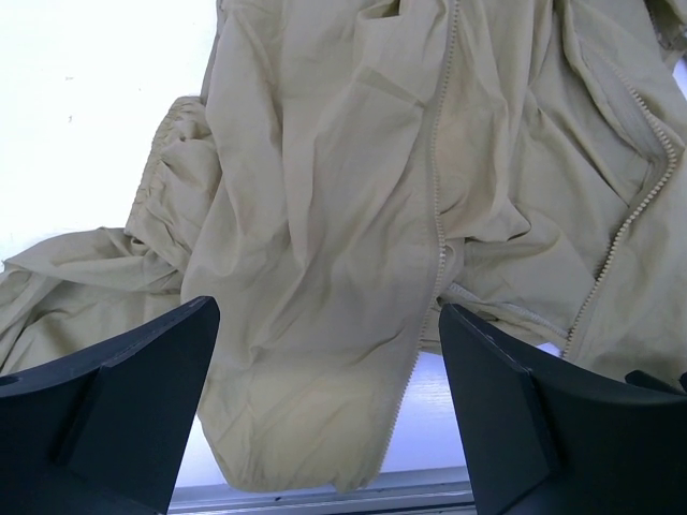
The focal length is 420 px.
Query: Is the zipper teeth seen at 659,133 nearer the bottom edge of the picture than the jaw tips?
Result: No
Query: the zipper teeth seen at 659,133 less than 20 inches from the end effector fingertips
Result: Yes
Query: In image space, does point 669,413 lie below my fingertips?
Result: Yes
